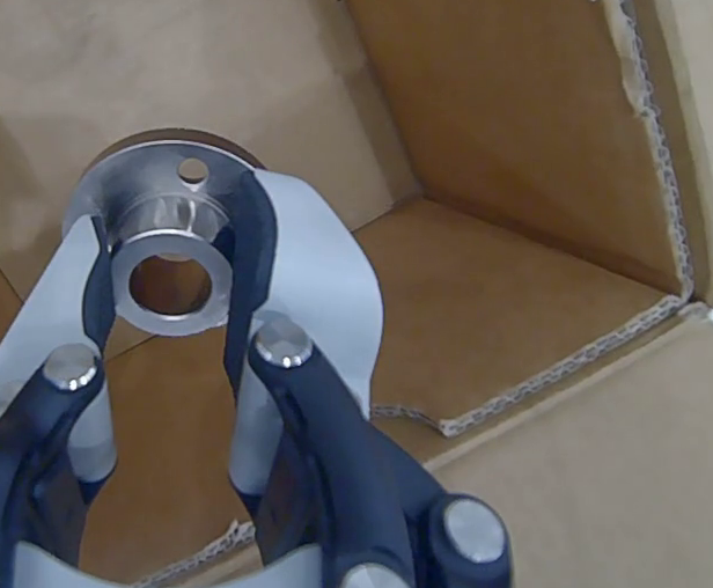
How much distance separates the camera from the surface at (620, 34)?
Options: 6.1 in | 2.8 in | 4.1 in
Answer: 6.1 in
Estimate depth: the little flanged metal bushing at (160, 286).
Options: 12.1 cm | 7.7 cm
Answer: 12.1 cm
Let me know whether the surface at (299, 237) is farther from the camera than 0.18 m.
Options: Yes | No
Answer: No
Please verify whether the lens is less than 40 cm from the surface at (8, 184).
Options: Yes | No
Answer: Yes
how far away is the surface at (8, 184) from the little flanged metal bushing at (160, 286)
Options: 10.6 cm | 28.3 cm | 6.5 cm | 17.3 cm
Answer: 17.3 cm
